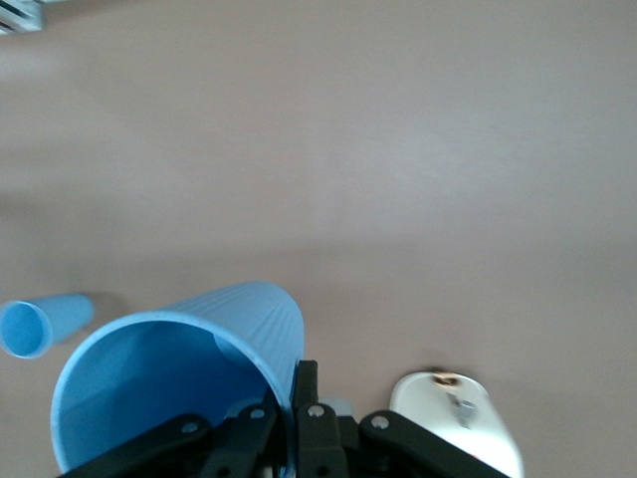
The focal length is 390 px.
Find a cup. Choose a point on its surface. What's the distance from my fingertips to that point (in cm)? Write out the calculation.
Where the fingertips would meet: pixel (295, 380), depth ≈ 16.4 cm
Cup: pixel (34, 324), depth ≈ 58.2 cm
Forward = object depth − fingertip depth = 58.2 − 16.4 = 41.8 cm
Right of the fingertips ≈ -42.7 cm
Down from the fingertips ≈ 6.8 cm
Total distance = √(forward² + right² + down²) = √(41.8² + (-42.7)² + 6.8²) = 60.1 cm
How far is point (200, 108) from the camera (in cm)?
58.5
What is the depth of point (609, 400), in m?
0.56
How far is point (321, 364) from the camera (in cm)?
60.8
